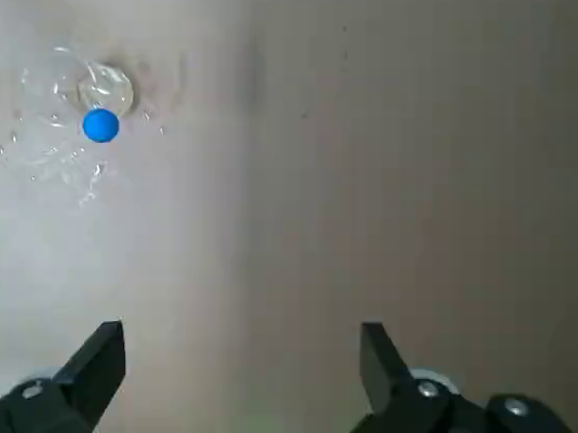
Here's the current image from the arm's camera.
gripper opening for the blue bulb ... 3.2 cm.
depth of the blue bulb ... 38.8 cm.
